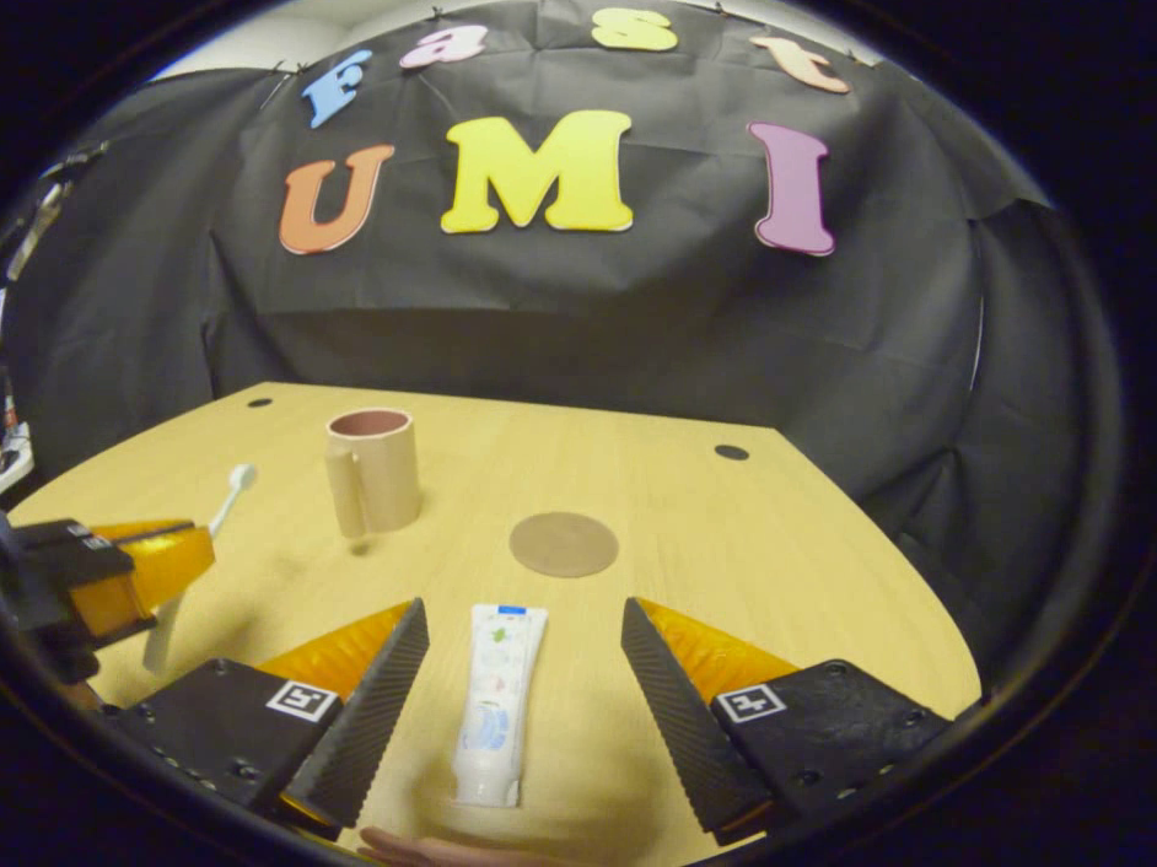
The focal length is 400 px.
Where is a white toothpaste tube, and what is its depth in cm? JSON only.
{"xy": [496, 700], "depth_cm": 16.2}
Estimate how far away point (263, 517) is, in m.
0.318
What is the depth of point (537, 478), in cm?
43.3
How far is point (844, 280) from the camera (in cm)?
45.1
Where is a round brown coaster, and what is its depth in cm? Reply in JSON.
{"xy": [565, 543], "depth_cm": 32.1}
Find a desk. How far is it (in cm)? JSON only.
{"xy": [786, 571], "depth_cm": 26.8}
